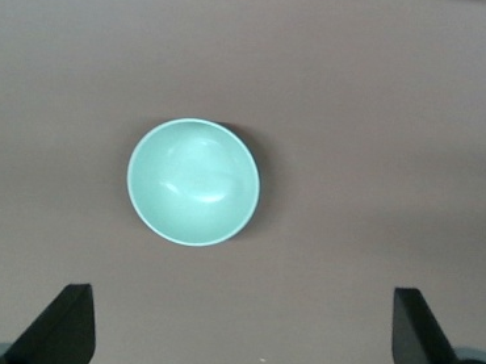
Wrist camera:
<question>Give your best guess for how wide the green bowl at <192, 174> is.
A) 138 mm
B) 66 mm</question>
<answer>A)</answer>
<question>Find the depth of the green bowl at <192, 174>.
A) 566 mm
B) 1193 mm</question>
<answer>A)</answer>
